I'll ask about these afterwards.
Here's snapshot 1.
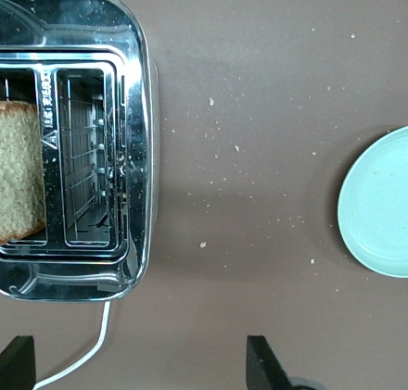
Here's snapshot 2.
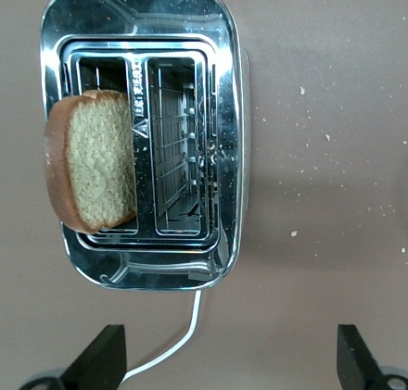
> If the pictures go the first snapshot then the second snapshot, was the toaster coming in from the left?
Yes
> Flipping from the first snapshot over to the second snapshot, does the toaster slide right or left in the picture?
Right
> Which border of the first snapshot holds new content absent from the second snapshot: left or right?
Right
